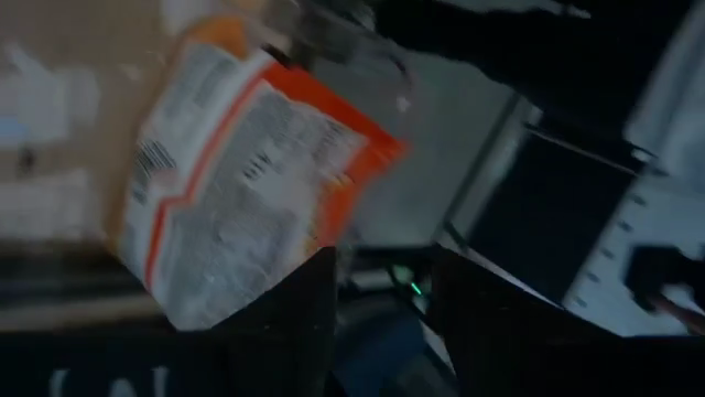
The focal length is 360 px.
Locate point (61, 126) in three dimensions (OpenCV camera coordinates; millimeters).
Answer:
(-137, -35, 164)

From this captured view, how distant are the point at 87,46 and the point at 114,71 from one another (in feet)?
0.043

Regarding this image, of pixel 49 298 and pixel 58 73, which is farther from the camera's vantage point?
pixel 49 298

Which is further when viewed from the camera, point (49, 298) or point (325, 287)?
point (49, 298)

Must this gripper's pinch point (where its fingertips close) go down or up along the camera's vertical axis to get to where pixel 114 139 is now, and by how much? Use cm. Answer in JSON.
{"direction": "up", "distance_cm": 5.1}

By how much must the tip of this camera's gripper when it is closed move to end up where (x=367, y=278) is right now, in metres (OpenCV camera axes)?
(0.003, 0.063, 0.274)

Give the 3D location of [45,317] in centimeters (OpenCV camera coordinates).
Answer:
(-17.3, 6.4, 19.7)

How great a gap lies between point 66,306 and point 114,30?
0.155 metres

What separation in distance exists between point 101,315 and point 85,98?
0.135m

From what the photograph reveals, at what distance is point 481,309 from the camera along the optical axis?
0.071 m

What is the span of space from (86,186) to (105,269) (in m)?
0.055

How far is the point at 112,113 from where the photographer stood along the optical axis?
0.174m

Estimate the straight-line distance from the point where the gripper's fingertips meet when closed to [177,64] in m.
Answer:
0.150

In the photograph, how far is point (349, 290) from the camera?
0.375 meters

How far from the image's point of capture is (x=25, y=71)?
0.148m

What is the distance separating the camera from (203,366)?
0.113 ft

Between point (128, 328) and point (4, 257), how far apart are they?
8.5 cm

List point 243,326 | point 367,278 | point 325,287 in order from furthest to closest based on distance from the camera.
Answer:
point 367,278
point 325,287
point 243,326

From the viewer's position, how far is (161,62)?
0.573 ft

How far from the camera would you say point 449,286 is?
86 millimetres

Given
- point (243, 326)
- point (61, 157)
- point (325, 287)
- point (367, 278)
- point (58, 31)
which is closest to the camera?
point (243, 326)

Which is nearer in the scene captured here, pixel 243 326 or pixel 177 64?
pixel 243 326

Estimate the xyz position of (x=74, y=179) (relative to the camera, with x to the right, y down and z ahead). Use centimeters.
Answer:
(-14.2, -1.2, 17.8)

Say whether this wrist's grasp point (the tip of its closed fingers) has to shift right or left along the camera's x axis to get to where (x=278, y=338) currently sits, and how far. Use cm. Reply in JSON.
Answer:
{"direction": "left", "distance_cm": 2.2}

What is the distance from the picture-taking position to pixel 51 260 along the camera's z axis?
18.9 cm

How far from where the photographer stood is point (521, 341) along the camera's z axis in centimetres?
5.9

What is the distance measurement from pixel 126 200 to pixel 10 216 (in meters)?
0.048
